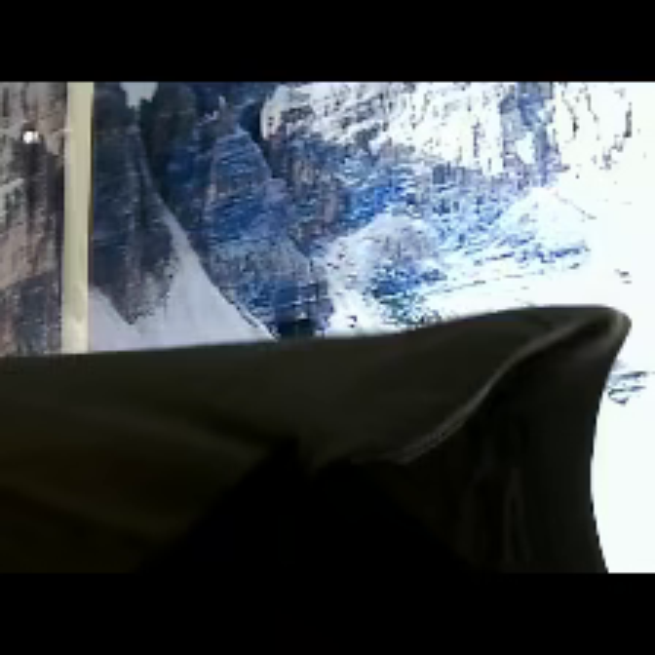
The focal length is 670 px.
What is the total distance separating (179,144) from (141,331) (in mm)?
130

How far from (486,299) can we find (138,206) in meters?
0.251

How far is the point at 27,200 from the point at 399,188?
0.301 metres

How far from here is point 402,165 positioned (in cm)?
37.7

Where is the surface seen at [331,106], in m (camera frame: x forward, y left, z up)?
(0.400, -0.028, 0.154)

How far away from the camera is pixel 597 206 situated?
325mm

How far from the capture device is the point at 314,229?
0.401 meters

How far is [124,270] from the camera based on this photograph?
18.62 inches

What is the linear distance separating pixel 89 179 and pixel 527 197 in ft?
1.017

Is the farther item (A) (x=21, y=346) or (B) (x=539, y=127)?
(A) (x=21, y=346)

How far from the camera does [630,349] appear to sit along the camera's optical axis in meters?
0.312

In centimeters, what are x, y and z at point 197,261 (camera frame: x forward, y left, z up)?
(44.2, 5.7, 6.8)

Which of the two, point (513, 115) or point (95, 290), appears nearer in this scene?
point (513, 115)

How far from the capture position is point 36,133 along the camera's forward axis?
518 millimetres

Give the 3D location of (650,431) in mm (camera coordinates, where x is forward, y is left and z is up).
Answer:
(305, -166, -31)

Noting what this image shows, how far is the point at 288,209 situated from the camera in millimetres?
411

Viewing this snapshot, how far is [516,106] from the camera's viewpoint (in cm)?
34.9

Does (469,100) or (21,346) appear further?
(21,346)

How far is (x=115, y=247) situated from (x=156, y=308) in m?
0.060

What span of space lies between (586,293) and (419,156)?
0.118 m

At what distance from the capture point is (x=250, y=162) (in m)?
0.426
